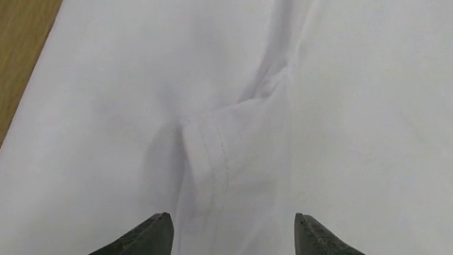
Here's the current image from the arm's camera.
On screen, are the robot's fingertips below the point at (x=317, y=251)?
No.
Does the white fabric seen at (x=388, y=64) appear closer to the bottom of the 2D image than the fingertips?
No.
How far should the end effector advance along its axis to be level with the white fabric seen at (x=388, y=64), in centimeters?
Close to 9.5 cm.
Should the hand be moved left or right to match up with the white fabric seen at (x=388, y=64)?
That's right.
